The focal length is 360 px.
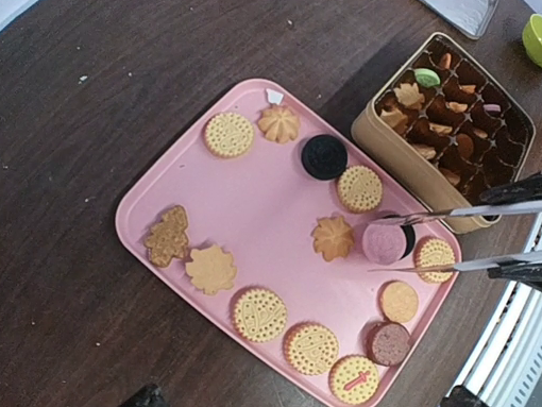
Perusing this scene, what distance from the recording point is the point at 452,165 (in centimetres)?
35.1

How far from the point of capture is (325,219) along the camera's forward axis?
34.1 cm

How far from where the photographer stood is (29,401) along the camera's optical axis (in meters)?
0.257

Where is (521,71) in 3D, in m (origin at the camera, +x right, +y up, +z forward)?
(0.408, 0.228, 0.466)

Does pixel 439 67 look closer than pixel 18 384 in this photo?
No

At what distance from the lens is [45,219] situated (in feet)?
1.004

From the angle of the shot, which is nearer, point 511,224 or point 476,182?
point 476,182

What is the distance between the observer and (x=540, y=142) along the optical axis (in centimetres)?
43.1

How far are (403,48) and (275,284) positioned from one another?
346 millimetres

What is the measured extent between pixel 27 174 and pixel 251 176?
23.6 centimetres

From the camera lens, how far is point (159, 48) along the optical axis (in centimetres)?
37.1

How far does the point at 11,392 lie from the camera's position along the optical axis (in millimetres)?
256

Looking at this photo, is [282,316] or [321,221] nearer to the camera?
[282,316]

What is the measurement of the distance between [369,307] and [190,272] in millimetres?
172

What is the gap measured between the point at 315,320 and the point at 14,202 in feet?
1.064

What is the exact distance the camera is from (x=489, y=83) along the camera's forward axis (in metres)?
0.370

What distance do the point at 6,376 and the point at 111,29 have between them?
395 mm

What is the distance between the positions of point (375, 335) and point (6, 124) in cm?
44.7

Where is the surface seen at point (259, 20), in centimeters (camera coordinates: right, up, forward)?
(-1.7, 22.3, 40.1)

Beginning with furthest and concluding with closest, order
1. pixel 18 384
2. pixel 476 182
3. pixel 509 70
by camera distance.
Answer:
1. pixel 509 70
2. pixel 476 182
3. pixel 18 384

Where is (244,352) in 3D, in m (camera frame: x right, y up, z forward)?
(-0.025, -0.133, 0.303)

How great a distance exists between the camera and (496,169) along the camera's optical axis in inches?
14.07

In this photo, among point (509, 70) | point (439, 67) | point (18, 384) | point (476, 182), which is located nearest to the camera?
point (18, 384)
